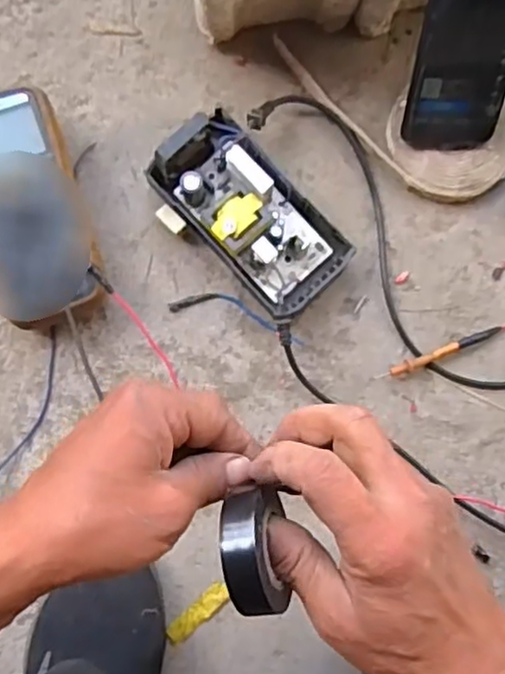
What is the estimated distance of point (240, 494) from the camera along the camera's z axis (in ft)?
1.087

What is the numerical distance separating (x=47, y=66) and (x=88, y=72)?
3.5 centimetres

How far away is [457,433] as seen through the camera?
59.2 centimetres

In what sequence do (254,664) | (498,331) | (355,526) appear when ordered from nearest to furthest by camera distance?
(355,526) → (254,664) → (498,331)

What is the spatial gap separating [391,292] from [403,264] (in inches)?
1.10

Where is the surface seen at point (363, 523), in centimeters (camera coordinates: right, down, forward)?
(4.8, 8.0, 28.2)

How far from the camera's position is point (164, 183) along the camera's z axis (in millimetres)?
568

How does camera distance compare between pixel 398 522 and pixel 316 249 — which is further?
pixel 316 249

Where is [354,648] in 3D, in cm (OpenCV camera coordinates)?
(4.7, 14.3, 29.7)

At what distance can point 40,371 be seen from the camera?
0.569 meters

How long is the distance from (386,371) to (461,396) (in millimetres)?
71

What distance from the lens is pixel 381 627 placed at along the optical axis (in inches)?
11.30

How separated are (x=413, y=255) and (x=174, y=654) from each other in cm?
40.1

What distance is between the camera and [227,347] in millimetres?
581

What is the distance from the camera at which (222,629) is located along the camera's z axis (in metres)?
0.546

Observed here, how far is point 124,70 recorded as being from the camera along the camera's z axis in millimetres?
602

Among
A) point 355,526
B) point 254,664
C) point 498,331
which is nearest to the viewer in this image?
point 355,526

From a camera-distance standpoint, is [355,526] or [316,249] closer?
[355,526]

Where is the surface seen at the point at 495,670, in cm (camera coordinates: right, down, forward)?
(11.2, 15.3, 29.6)

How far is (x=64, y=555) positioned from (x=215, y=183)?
382 mm

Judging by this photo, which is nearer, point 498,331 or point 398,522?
point 398,522

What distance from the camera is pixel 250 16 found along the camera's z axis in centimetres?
58.5

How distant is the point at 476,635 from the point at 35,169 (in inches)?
18.17
